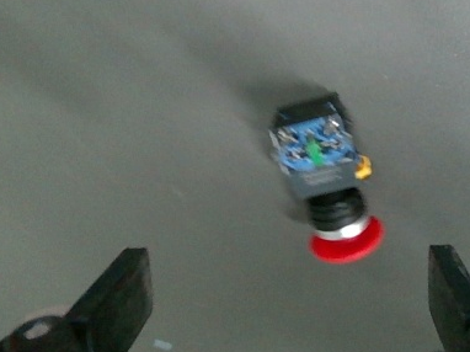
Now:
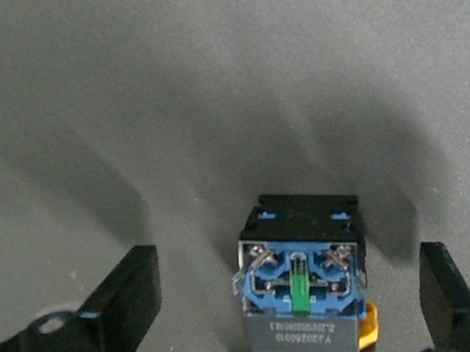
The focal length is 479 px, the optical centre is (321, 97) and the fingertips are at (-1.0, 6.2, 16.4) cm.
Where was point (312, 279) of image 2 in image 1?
[319, 143]
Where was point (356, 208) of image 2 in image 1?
[336, 98]
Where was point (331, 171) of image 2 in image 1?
[315, 79]
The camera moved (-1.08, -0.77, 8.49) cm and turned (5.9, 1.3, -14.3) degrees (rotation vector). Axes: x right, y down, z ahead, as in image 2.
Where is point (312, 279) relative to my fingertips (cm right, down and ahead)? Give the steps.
Same point in image 1: (319, 143)
Lens distortion: small
Without the rotation = (319, 143) rotated by (-5.9, -1.3, 14.3) degrees = (290, 190)
Disparity in y = 190 − 279 = -89 px
Pixels from centre = 190 − 97 = 93 px
Depth = (focal length × move down − pixels from centre × move ahead) ÷ disparity = (479 × (-0.77) − 93 × 8.49) ÷ (-89) = (-368.83 − 789.57) ÷ (-89) = -1158.4 ÷ (-89) = 13.0 cm
Right of the camera = (x − centre x) × depth ÷ focal length = (312 − 321) × 13.0 ÷ 479 = -0.2 cm
Down from the camera = (y − centre y) × depth ÷ focal length = (279 − 97) × 13.0 ÷ 479 = 4.9 cm
From the fingertips = (right, down, depth) − fingertips = (-0.2, 4.9, 13.0) − (-1.0, 6.2, 16.4) = (0.8, -1.3, -3.4) cm
Between the fingers? maybe
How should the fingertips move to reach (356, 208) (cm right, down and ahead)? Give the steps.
Same point in image 1: (336, 98)
Lens distortion: small
Without the rotation = (336, 98) rotated by (-5.9, -1.3, 14.3) degrees = (318, 149)
Disparity in y = 149 − 208 = -59 px
Pixels from centre = 149 − 97 = 52 px
Depth = (focal length × move down − pixels from centre × move ahead) ÷ disparity = (479 × (-0.77) − 52 × 8.49) ÷ (-59) = (-368.83 − 441.48) ÷ (-59) = -810.31 ÷ (-59) = 13.7 cm
Right of the camera = (x − centre x) × depth ÷ focal length = (356 − 321) × 13.7 ÷ 479 = 1.0 cm
Down from the camera = (y − centre y) × depth ÷ focal length = (208 − 97) × 13.7 ÷ 479 = 3.2 cm
From the fingertips = (right, down, depth) − fingertips = (1.0, 3.2, 13.7) − (-1.0, 6.2, 16.4) = (2.0, -3.0, -2.7) cm
Between the fingers? no
